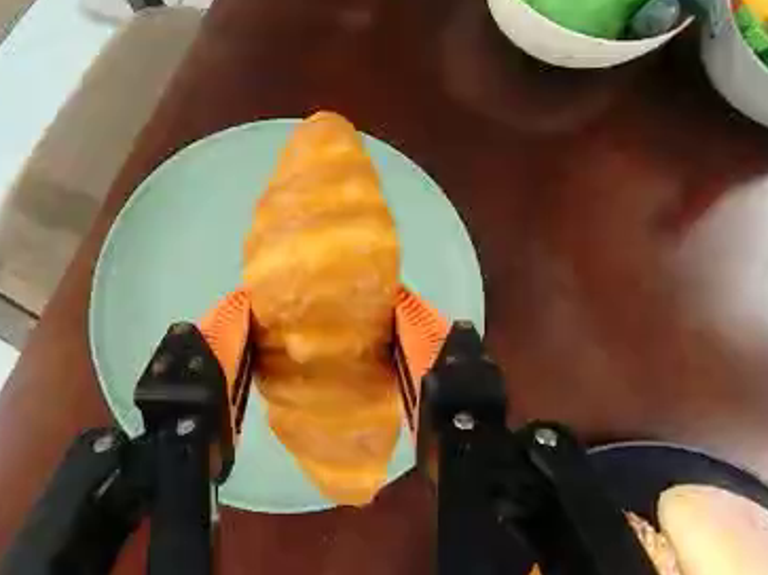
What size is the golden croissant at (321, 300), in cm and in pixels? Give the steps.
Physical span ≈ 13.9 cm
Opposite edges: (319, 113), (324, 493)
Span in pixels = √((324 - 319)² + (493 - 113)²) = 380 px
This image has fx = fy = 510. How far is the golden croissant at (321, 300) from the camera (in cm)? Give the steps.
Depth = focal length × physical span / span in pixels = 510 × 13.9 / 380 = 18.7 cm
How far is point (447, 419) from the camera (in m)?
0.13
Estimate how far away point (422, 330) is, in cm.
16.2
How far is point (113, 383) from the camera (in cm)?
31.7
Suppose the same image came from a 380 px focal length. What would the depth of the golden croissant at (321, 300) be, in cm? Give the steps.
Depth = focal length × physical span / span in pixels = 380 × 13.9 / 380 = 13.9 cm
